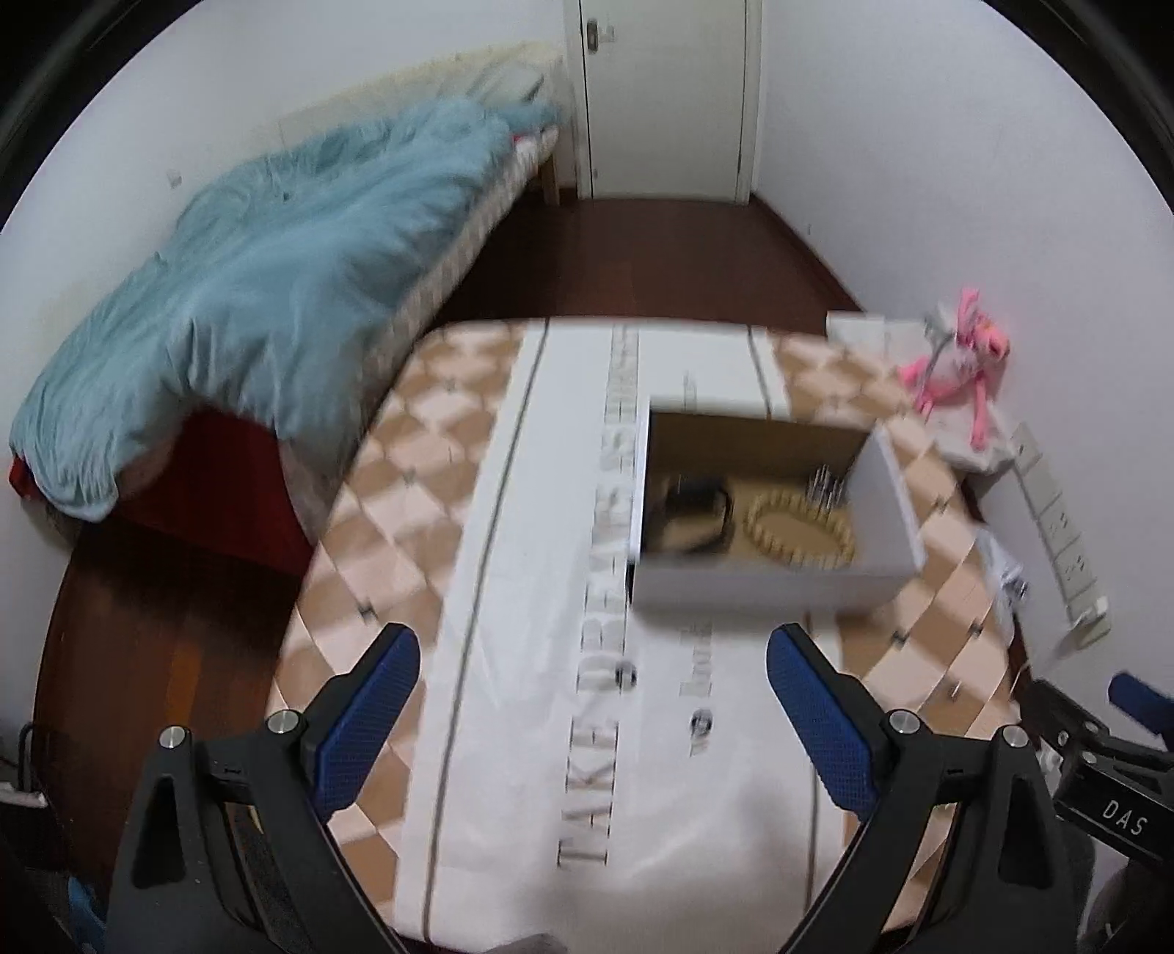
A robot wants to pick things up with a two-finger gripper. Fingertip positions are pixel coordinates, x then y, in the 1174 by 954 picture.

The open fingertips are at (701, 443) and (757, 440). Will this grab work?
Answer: No

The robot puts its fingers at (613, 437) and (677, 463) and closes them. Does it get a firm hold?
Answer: Yes

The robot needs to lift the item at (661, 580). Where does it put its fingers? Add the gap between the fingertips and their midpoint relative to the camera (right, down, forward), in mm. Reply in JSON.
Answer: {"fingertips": [[771, 630], [772, 553]], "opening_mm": 51, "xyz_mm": [107, 54, 247]}

